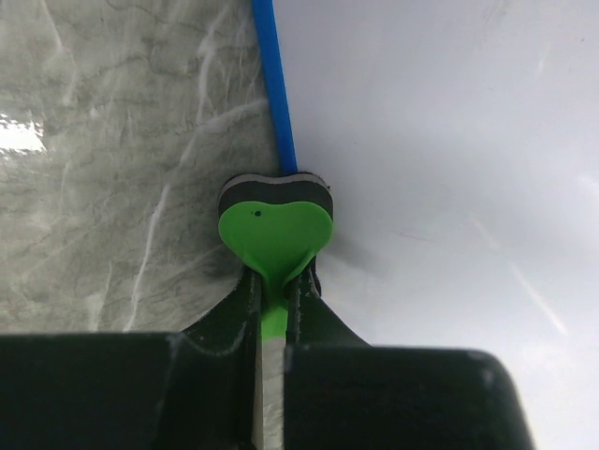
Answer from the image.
The estimated depth of the point at (137, 303) from the camera is 0.14m.
Between the point at (231, 178) and the point at (279, 245), the distance is 0.03m.
From the camera's viewpoint, the farther of the point at (147, 109) and the point at (279, 245) is the point at (279, 245).
